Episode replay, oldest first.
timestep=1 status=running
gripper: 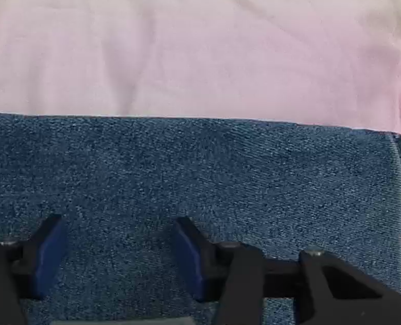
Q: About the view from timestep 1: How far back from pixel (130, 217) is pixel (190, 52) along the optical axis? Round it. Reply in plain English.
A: Pixel (190, 52) is farther by 7 cm.
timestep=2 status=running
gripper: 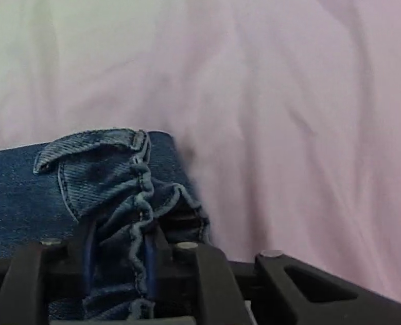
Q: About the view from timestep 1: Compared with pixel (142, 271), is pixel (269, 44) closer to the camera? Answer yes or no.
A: no
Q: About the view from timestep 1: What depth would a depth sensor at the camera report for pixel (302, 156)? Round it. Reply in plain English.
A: The camera is 19 cm from pixel (302, 156).
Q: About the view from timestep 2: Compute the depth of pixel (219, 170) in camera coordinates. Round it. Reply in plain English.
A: Close to 21 cm.
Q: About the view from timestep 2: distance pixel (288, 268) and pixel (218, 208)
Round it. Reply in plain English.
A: Around 11 cm, point to point.
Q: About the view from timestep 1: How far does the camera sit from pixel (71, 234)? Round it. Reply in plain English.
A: Its depth is about 15 cm.
